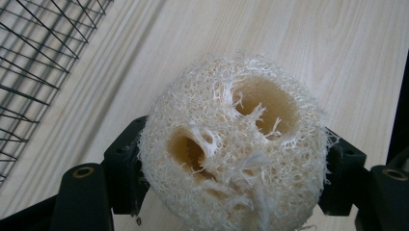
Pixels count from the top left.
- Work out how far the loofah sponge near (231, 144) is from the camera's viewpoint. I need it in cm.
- 5.5cm
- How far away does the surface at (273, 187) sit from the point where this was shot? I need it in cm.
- 5.0cm
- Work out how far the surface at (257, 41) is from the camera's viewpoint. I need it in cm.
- 16.9cm
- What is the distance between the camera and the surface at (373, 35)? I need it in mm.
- 180mm
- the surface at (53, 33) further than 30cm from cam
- No
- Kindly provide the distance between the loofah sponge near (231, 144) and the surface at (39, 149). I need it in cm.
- 14.8cm
